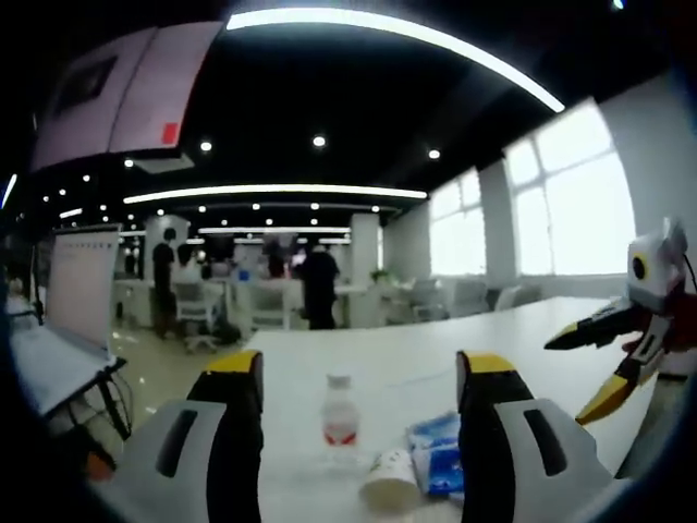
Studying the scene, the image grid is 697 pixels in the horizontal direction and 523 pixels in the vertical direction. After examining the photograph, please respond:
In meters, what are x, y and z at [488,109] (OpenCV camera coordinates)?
(1.643, -1.835, 2.145)

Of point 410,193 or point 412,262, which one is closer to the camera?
point 410,193

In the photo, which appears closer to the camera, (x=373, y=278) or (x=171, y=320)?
(x=171, y=320)

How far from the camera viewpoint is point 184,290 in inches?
84.07

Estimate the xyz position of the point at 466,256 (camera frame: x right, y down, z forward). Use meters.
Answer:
(1.873, 0.023, 3.689)

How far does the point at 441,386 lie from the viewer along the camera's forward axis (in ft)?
1.651

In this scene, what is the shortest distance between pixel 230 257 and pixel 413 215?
170.32 inches

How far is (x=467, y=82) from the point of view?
1778 millimetres

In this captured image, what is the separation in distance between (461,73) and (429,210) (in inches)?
133.51

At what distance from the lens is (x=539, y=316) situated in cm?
101.9

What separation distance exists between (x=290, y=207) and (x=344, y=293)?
3.248m

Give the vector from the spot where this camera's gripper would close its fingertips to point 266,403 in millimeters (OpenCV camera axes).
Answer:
(-207, 288, 295)

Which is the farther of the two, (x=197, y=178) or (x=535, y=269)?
(x=197, y=178)

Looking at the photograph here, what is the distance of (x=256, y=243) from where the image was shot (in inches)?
207.93

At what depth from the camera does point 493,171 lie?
2861 mm

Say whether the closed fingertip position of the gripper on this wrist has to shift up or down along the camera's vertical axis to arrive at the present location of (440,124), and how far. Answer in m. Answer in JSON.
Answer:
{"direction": "up", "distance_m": 1.836}

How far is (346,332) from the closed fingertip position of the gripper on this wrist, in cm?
103.0

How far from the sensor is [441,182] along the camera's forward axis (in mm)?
4355

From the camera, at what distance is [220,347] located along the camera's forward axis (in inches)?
104.79

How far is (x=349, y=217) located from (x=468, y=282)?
4.142 meters

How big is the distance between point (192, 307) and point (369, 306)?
241.1 cm

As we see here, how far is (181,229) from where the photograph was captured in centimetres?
444.9

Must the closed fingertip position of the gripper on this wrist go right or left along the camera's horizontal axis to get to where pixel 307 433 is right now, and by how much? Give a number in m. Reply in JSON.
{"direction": "left", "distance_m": 0.092}

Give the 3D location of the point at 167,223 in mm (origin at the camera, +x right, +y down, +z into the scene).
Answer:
(-4525, -741, 4068)

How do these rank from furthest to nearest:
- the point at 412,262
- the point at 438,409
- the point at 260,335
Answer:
the point at 412,262 > the point at 260,335 > the point at 438,409

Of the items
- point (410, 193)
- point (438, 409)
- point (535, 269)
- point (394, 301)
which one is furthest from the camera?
point (410, 193)

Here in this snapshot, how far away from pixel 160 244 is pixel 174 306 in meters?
0.894
